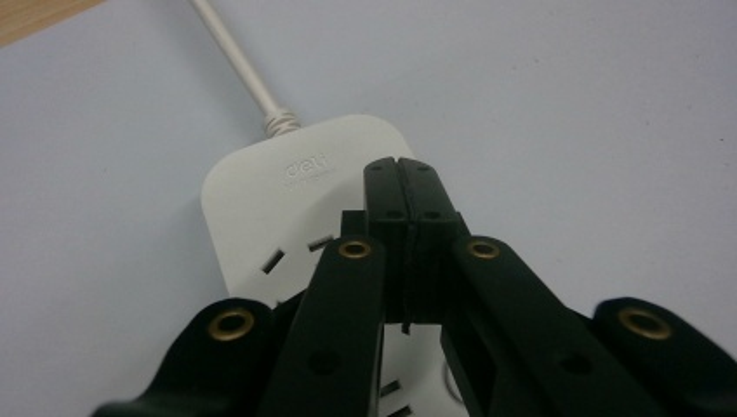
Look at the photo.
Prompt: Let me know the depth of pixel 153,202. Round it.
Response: About 0.15 m from the camera.

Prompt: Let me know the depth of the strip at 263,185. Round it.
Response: About 0.12 m from the camera.

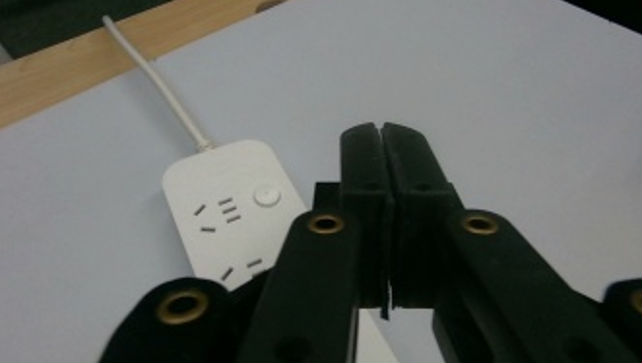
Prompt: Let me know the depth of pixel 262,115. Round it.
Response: About 0.33 m from the camera.

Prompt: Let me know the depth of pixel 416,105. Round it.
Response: About 0.35 m from the camera.

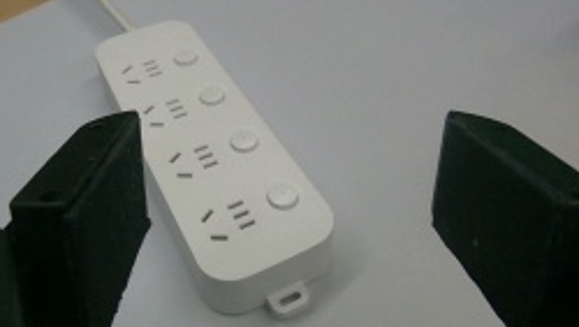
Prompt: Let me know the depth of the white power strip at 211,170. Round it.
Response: About 0.26 m from the camera.

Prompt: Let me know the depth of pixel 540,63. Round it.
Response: About 0.37 m from the camera.

